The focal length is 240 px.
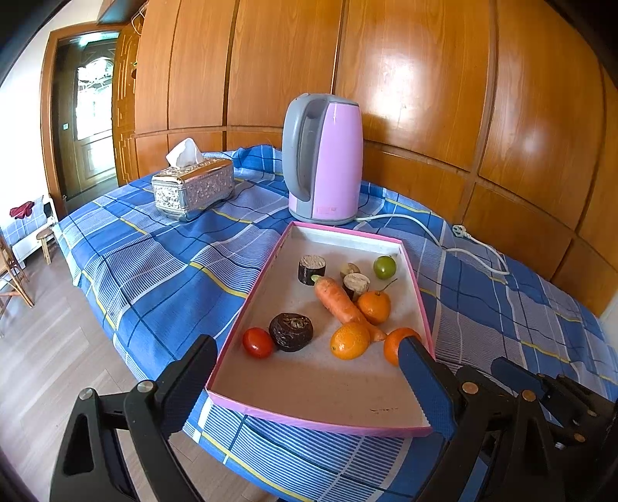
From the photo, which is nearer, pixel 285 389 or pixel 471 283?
pixel 285 389

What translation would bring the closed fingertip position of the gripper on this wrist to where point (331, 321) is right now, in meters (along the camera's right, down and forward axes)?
(0.027, 0.022, 0.125)

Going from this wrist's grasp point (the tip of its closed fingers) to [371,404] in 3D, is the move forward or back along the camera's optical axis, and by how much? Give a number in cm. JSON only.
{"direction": "forward", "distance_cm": 4.7}

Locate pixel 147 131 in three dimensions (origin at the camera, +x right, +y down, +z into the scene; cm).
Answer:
(-79.1, -68.7, 83.5)

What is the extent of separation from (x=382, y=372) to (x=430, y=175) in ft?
1.62

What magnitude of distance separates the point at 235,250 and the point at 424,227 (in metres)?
0.41

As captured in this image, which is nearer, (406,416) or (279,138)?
(406,416)

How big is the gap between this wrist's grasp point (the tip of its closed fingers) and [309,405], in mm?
92

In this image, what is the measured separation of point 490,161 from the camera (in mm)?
393

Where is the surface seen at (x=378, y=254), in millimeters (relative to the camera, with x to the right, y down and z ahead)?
(116, -23, 370)

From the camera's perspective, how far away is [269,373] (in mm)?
197

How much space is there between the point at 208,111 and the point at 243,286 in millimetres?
739

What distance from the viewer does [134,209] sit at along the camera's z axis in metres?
0.47

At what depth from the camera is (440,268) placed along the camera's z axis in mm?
365

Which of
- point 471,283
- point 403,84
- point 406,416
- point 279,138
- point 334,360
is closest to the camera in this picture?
point 406,416

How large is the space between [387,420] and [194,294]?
0.25 metres

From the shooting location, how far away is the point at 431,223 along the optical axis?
0.50 meters

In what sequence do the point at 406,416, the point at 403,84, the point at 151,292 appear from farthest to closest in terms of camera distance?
the point at 403,84 → the point at 151,292 → the point at 406,416

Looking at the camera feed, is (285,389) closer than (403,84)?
Yes

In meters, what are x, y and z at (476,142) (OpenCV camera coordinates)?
(0.399, -0.296, 0.390)

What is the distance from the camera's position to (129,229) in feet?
1.29

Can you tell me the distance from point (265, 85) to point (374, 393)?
763mm

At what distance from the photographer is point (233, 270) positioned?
12.49 inches

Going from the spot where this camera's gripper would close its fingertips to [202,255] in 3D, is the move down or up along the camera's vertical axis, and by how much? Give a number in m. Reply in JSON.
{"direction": "up", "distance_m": 0.054}

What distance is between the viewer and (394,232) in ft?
1.42

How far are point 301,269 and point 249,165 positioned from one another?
544 mm

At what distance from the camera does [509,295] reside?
1.091 ft
